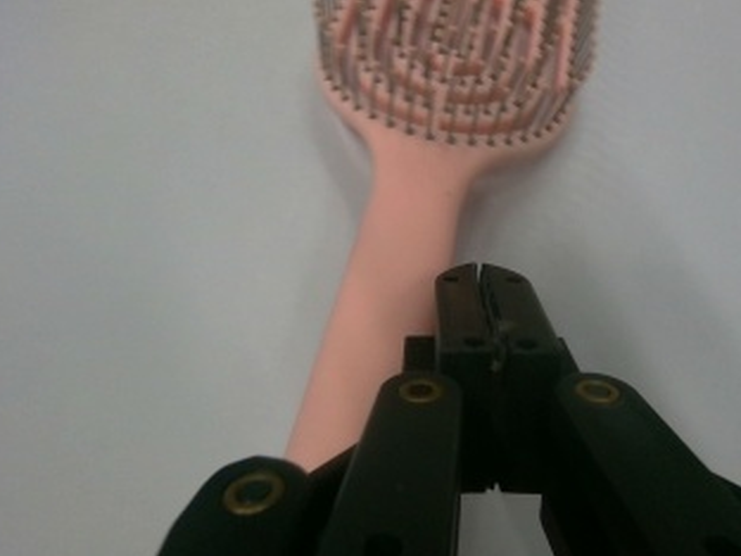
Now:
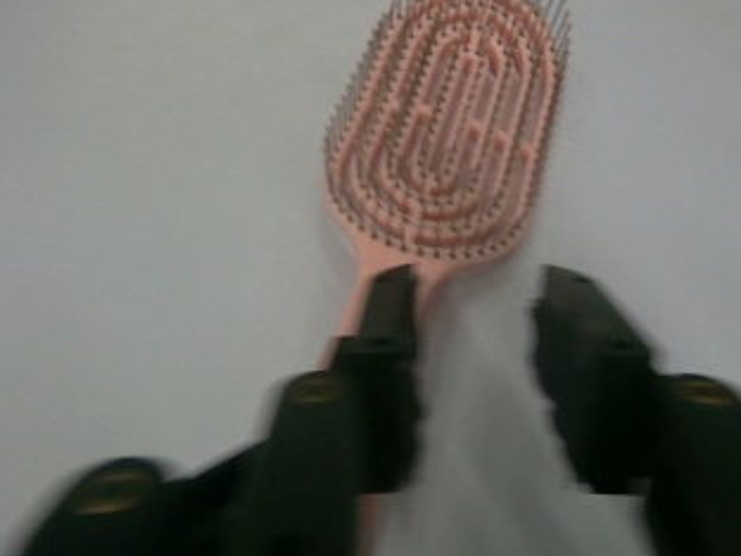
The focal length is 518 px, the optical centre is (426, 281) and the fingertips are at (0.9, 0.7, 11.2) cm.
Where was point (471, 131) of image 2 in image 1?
[494, 2]
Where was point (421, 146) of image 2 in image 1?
[436, 17]
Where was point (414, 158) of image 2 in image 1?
[429, 32]
